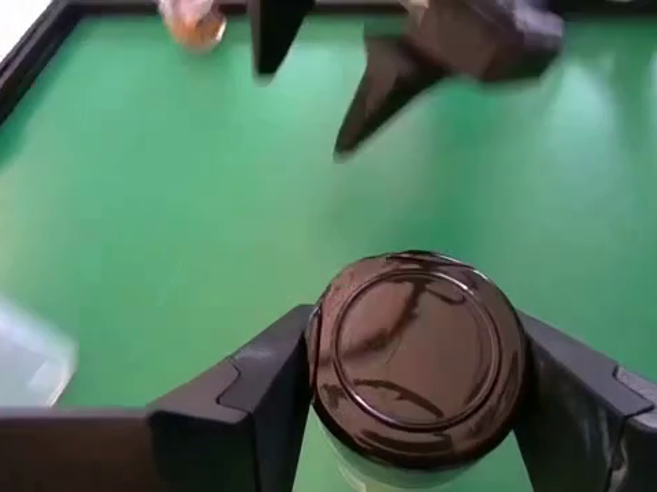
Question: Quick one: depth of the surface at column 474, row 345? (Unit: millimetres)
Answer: 79 millimetres

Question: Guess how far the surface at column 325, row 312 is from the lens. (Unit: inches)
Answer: 3 inches

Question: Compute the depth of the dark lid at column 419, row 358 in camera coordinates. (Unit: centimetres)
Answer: 8 centimetres

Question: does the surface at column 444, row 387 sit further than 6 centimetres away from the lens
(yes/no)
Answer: Yes

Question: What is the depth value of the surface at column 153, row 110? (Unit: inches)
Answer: 14 inches

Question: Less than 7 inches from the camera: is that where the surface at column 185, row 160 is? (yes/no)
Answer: No

